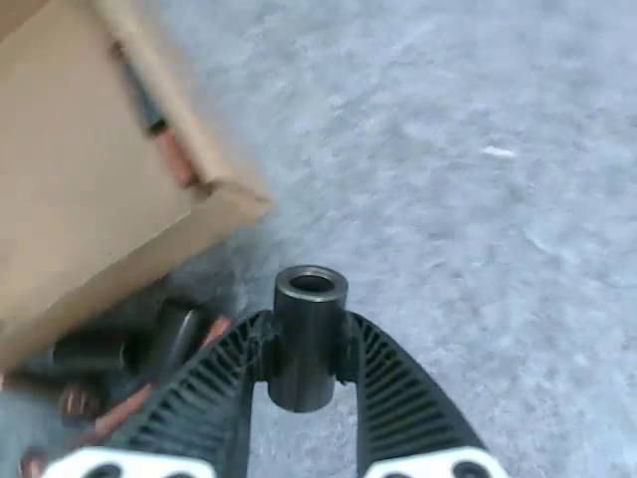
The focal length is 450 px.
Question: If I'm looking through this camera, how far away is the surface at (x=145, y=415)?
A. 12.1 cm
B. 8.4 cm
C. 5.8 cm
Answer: B

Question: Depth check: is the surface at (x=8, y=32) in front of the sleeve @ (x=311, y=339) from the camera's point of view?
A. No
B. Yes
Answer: A

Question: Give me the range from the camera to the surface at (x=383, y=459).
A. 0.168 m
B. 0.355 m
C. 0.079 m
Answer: C

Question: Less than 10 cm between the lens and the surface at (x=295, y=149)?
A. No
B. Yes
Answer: A

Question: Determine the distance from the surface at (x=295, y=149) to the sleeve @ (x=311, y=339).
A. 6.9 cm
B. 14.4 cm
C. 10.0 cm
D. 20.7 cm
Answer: C

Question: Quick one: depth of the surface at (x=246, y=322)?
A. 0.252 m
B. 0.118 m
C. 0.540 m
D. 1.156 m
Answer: B

